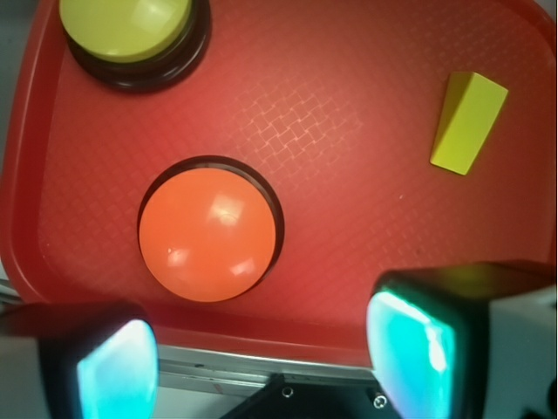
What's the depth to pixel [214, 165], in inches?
Maybe 5.8 in.
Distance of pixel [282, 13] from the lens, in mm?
I'd estimate 170 mm.
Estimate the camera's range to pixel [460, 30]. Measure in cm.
Close to 18.3 cm.
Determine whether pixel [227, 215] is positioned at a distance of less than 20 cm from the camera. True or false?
true
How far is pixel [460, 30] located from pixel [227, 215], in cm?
About 20.5 cm apart.
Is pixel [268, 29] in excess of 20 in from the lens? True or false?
false
